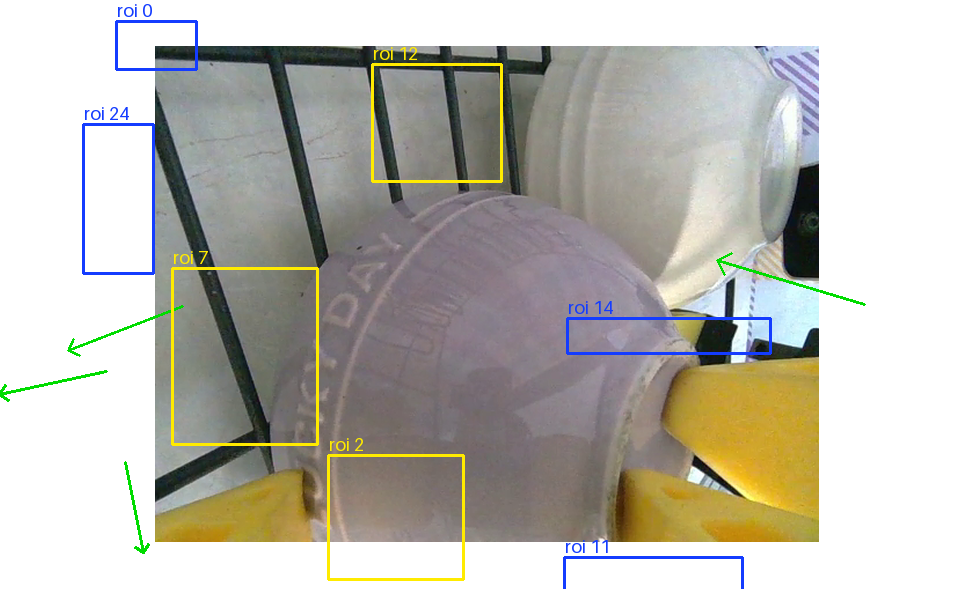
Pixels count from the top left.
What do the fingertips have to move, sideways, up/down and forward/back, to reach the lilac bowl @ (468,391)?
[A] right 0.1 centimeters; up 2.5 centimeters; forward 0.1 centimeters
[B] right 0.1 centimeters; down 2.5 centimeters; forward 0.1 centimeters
A
